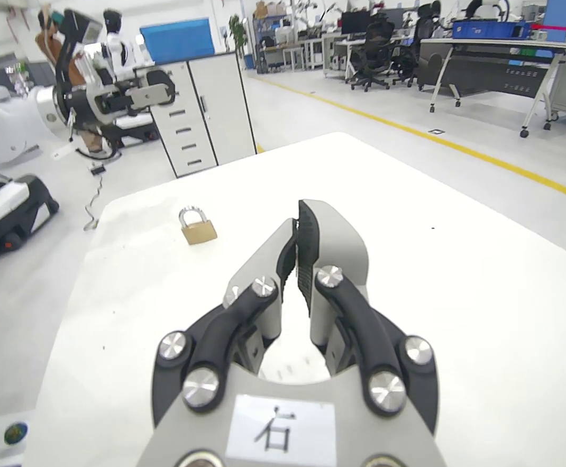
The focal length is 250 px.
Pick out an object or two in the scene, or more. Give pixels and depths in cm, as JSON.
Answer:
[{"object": "small brass padlock", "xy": [197, 228], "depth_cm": 37.9}]

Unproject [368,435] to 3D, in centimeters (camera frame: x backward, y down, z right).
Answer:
(-5.2, 4.1, 1.8)

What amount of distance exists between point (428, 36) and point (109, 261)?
14.589ft

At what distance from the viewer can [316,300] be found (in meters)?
0.09

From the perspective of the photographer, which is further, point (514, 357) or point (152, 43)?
point (152, 43)

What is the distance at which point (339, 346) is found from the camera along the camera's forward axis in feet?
0.27

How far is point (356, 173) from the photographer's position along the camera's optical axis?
1.547ft

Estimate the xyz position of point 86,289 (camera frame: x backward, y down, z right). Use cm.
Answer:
(-36.0, 8.2, -28.5)

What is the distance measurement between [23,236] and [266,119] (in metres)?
2.76

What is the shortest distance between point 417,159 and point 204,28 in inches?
69.18

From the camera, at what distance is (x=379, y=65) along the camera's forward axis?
3.82m

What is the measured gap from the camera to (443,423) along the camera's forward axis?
178 millimetres

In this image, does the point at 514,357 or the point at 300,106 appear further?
the point at 300,106

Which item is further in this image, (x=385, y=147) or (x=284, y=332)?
(x=385, y=147)

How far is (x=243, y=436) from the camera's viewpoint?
0.05 meters

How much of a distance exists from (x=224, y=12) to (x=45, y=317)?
571.6cm

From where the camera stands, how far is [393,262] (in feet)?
0.98

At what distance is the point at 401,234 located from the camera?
12.98 inches
